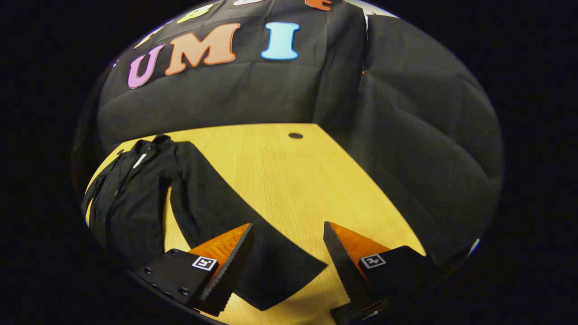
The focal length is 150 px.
Can you tell how much farther the camera is from pixel 384,122 than from pixel 343,186? Use inches. 10.6 inches.
does the camera sit more than 50 inches from pixel 299,101
(yes/no) No.
Identify the one closer to the camera: pixel 271,204 or pixel 289,182. Pixel 271,204.
